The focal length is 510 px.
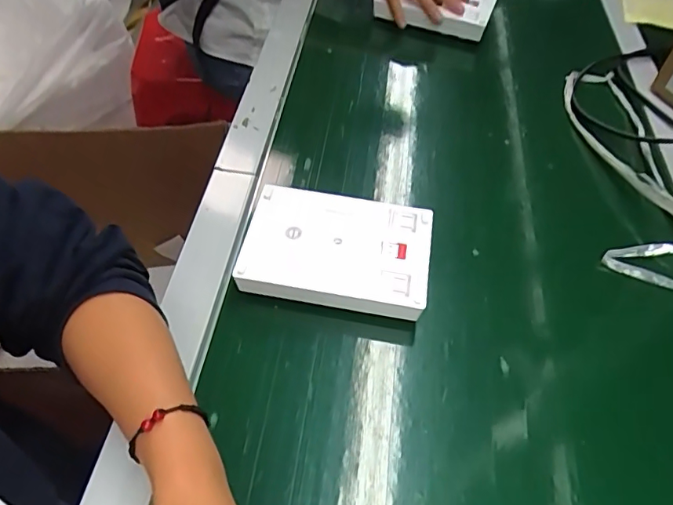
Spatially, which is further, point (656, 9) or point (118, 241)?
point (656, 9)

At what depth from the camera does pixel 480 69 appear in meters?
0.658

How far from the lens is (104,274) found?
1.096 ft

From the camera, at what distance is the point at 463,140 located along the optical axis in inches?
35.38

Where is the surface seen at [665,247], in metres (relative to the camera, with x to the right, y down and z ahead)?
(0.272, -0.004, 0.423)

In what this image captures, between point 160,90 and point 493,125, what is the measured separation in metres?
0.774

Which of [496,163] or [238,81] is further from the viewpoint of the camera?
[238,81]

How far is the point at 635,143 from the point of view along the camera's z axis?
0.507 metres

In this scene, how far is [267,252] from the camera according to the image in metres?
0.398

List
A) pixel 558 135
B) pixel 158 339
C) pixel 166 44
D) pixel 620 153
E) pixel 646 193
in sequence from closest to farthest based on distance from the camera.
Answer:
pixel 158 339
pixel 646 193
pixel 620 153
pixel 558 135
pixel 166 44

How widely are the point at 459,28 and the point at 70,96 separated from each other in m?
1.396

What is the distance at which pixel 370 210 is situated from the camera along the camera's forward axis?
1.383 feet

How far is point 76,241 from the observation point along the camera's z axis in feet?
1.066

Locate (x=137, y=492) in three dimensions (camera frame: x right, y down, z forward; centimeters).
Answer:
(-11.9, 14.4, 30.6)

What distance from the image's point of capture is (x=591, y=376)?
62.2 centimetres

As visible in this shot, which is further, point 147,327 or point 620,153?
point 620,153

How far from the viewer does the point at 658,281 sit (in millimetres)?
421

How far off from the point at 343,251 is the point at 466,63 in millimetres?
394

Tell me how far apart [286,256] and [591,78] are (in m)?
0.412

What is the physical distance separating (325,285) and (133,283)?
13.2 cm

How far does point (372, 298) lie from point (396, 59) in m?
0.445

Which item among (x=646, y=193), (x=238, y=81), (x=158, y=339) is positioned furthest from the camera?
(x=238, y=81)

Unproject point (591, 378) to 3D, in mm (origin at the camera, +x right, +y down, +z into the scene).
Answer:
(312, 154, 625)
